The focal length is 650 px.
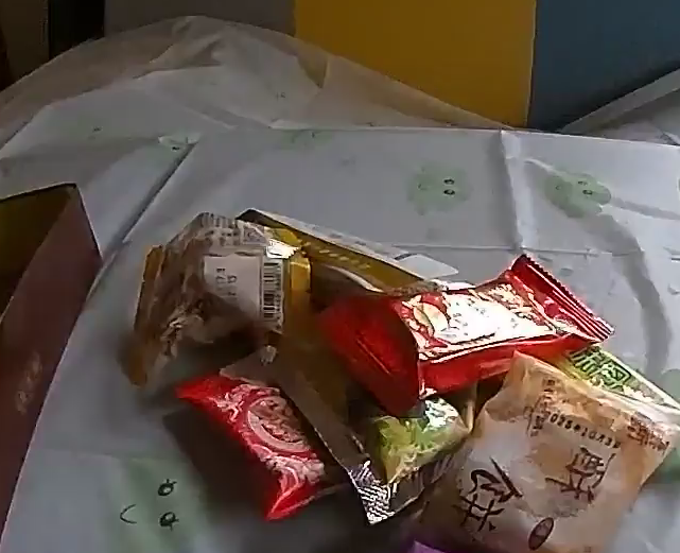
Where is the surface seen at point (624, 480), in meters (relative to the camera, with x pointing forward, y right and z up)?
(0.189, 0.092, -0.065)

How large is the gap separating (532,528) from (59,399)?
0.222 metres

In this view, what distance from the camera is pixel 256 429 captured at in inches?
9.58

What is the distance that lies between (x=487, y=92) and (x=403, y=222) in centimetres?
65.5

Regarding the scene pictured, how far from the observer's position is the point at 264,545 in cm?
21.8

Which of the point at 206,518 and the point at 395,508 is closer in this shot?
the point at 395,508

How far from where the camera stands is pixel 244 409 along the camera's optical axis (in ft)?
0.838

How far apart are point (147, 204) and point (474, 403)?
0.299m

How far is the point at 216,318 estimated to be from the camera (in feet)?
0.957

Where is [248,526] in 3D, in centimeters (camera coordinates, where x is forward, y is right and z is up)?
(22.5, -3.6, -9.0)

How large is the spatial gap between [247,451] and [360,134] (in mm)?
331

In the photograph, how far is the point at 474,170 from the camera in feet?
1.479

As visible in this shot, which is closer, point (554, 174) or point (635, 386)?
point (635, 386)

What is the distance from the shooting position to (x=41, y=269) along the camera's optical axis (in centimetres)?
30.3

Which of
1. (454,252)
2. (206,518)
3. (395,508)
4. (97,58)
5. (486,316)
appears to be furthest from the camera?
(97,58)

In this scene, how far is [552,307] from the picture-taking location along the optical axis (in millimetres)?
279

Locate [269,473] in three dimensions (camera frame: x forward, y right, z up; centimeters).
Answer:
(22.5, -2.6, -6.9)

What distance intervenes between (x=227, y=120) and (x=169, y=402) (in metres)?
0.471

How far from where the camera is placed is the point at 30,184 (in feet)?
1.709

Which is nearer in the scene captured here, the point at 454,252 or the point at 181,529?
the point at 181,529

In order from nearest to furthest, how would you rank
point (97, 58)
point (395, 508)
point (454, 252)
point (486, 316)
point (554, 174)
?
1. point (395, 508)
2. point (486, 316)
3. point (454, 252)
4. point (554, 174)
5. point (97, 58)

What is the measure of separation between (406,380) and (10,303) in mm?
179

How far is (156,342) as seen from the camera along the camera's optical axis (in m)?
0.292
